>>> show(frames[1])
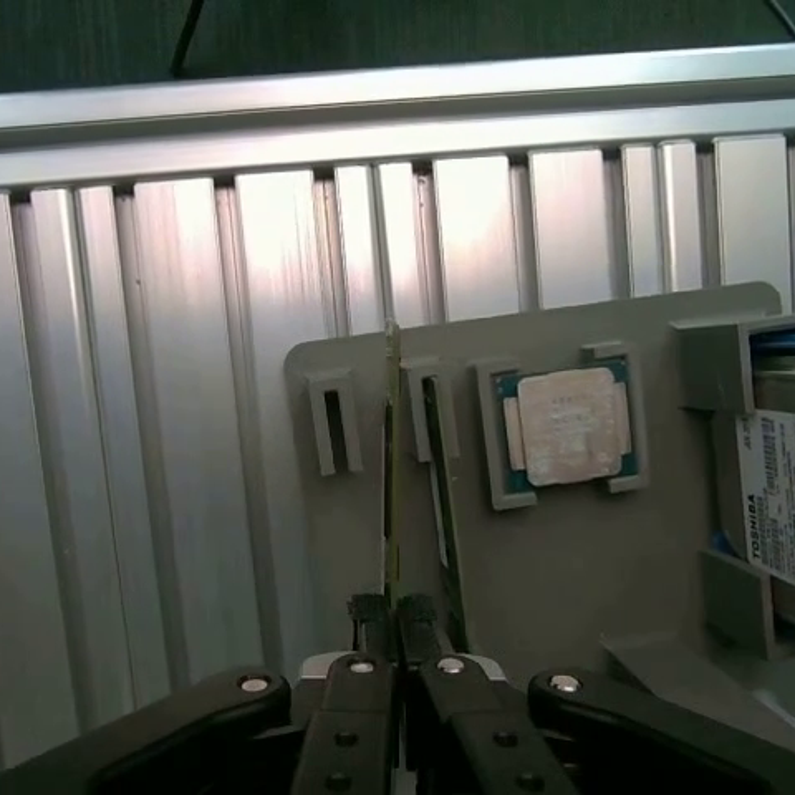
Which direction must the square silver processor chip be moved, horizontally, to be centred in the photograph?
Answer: left
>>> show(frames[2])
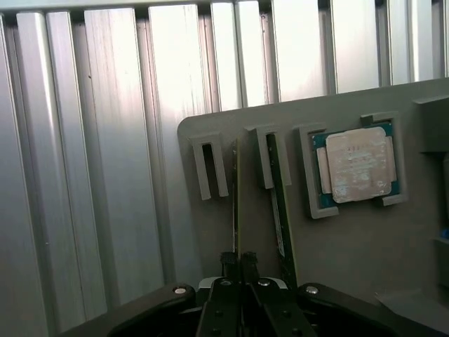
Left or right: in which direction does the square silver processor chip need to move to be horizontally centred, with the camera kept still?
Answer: left
